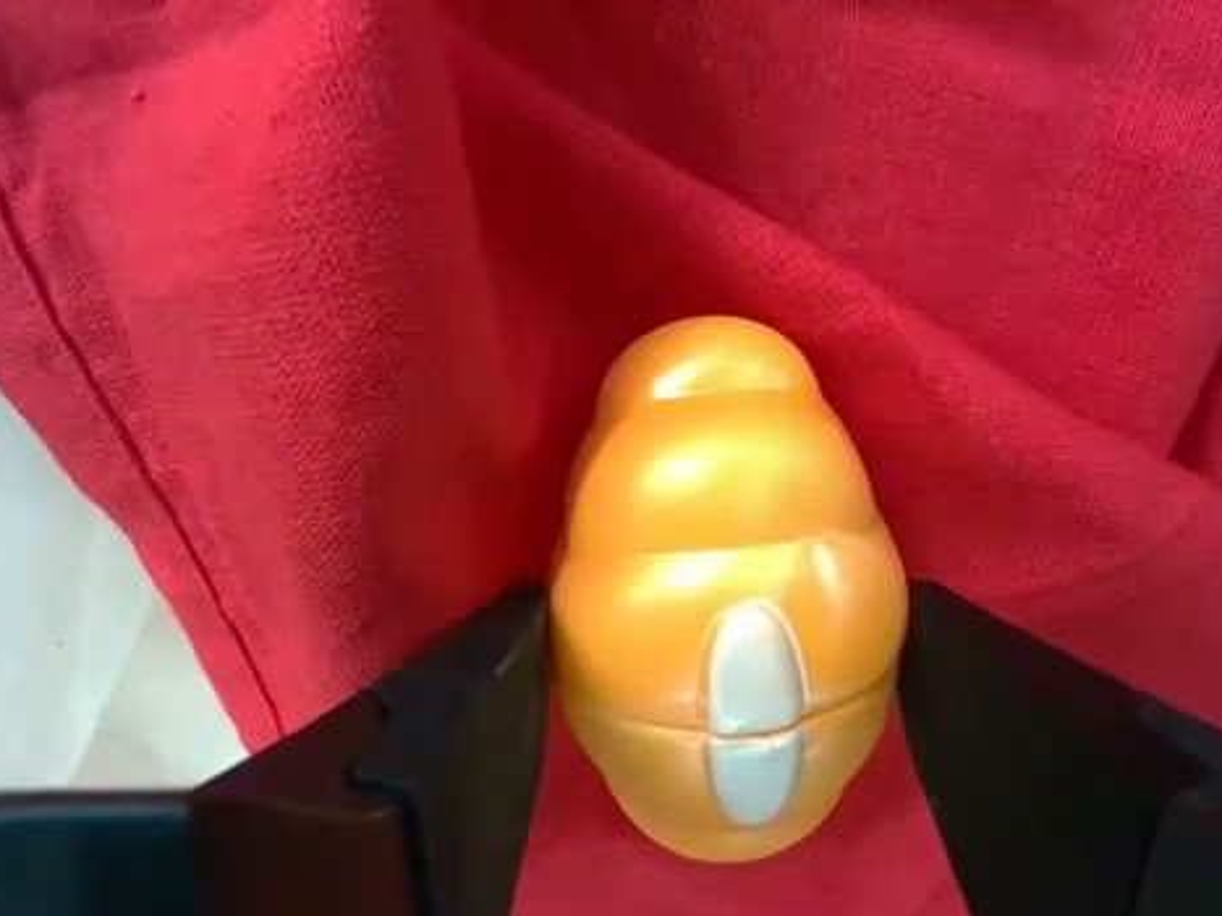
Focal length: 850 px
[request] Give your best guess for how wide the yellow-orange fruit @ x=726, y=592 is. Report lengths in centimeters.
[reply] 3.6 cm
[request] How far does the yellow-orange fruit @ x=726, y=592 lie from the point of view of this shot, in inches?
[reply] 3.2 in
